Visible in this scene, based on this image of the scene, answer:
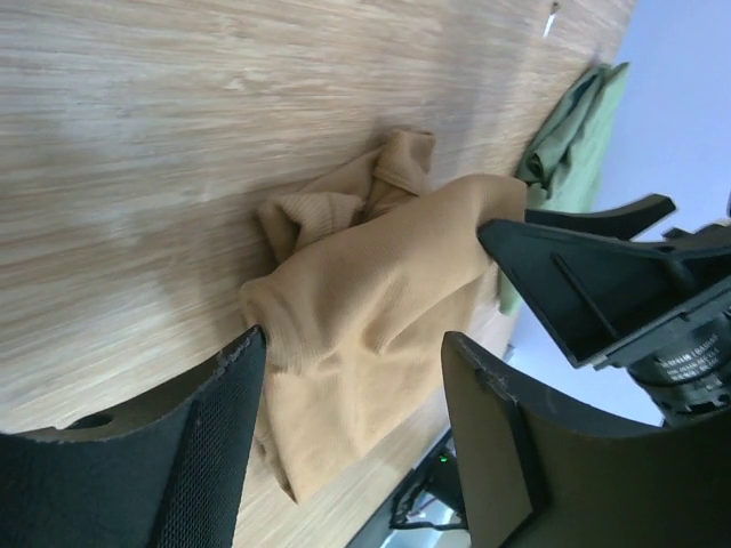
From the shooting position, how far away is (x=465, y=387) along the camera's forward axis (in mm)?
115

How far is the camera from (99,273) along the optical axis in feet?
0.43

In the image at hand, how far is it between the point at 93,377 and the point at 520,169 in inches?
15.07

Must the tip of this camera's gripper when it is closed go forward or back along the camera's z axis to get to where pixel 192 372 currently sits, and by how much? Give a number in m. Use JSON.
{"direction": "back", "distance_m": 0.050}

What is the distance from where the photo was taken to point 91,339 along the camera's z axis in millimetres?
139

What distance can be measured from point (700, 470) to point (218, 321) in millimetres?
168

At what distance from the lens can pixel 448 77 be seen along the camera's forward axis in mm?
251

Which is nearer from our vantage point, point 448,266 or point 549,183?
point 448,266

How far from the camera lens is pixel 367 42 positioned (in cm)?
18.6

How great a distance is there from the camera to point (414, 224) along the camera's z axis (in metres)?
0.19

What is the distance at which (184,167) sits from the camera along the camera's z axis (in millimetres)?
141

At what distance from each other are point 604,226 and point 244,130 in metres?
0.22

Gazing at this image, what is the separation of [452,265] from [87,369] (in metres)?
0.15

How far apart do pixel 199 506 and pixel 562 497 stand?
0.211ft

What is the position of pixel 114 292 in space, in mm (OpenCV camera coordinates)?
(-79, 5, 139)

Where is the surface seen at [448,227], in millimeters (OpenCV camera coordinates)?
(36, -21, 197)

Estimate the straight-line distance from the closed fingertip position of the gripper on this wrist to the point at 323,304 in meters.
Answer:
0.02

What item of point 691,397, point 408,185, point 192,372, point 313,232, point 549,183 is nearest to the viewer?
point 192,372

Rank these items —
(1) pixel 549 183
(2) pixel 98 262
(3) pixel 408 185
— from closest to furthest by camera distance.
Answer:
1. (2) pixel 98 262
2. (3) pixel 408 185
3. (1) pixel 549 183

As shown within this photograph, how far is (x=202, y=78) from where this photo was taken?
0.13 meters

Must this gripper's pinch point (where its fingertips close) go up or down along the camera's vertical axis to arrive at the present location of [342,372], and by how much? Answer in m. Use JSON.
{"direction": "down", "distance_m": 0.025}

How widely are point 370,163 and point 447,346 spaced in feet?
0.36

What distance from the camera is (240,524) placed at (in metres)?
0.27

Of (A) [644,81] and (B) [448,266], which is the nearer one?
(B) [448,266]

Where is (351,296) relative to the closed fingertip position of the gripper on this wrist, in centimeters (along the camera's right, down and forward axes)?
(-0.2, -1.1, 1.4)

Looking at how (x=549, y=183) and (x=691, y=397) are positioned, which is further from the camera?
(x=549, y=183)

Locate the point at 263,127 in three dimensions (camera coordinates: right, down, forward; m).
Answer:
(-0.037, -0.053, 0.160)
